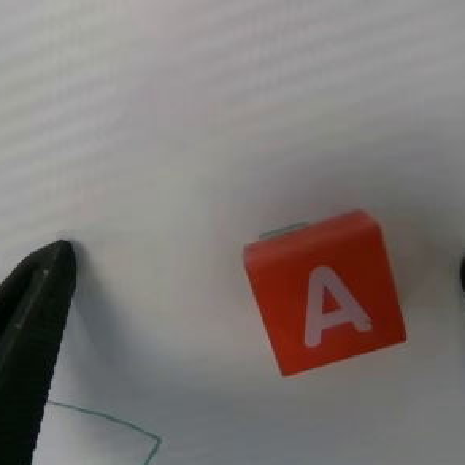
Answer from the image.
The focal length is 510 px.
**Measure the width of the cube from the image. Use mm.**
28

